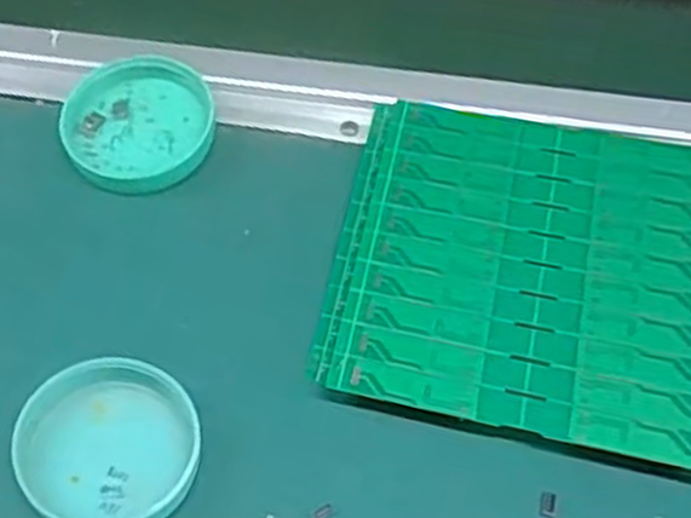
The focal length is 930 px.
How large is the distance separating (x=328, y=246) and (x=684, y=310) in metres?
0.132

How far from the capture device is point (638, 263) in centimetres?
37.3

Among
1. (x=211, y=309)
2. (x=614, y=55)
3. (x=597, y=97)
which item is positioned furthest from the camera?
(x=614, y=55)

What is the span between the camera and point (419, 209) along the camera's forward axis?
0.380m

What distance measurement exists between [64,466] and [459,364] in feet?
0.479

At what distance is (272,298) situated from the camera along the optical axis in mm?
371

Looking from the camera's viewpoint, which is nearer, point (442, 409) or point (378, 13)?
point (442, 409)

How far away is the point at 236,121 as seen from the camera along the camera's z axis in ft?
1.362

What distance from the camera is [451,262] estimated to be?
0.368 m

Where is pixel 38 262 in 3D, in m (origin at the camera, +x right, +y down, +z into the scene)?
(-0.127, 0.001, 0.373)

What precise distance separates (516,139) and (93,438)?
210 millimetres

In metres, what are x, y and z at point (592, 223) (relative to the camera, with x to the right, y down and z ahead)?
(0.093, -0.013, 0.382)

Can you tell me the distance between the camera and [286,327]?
0.363 meters

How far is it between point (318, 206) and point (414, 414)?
0.105m

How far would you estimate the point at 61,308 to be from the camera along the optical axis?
1.175ft

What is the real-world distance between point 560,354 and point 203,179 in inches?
6.34

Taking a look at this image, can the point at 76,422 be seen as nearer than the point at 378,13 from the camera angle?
Yes

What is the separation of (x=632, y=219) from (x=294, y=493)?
17.0cm

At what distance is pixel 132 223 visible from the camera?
1.262 ft

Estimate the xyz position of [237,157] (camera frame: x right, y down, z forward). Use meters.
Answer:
(-0.047, -0.044, 0.409)

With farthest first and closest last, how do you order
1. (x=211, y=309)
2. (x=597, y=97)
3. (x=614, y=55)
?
(x=614, y=55), (x=597, y=97), (x=211, y=309)

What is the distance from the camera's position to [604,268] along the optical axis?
1.216ft

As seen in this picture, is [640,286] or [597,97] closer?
[640,286]
